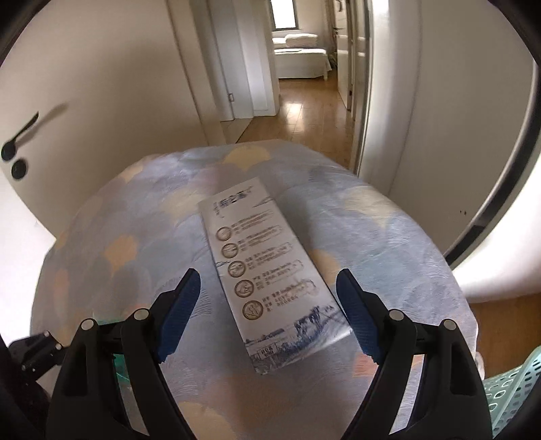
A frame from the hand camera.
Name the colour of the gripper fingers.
Black

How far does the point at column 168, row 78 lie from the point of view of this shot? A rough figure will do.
613 mm.

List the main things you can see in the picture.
Pale studded block, spotted surface, black gripper fingers, doorway, wooden floor, bed

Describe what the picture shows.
A pale pink block with round studs lies on a grey surface with tan spots, with black gripper fingers in front of it and a doorway to a room with a wooden floor behind.

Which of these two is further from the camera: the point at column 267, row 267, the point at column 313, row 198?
The point at column 313, row 198.

